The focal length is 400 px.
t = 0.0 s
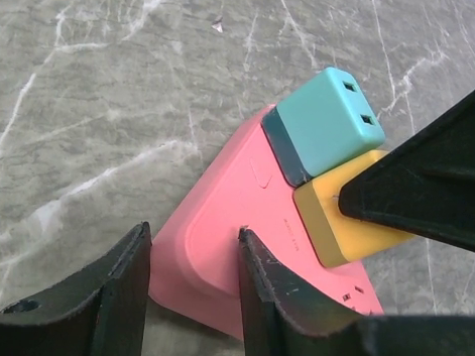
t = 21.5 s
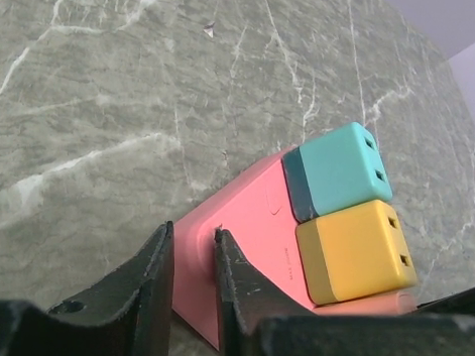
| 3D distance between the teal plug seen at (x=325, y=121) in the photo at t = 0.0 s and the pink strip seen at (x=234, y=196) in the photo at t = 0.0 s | 55 mm |
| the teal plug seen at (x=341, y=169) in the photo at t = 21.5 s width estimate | 48 mm |
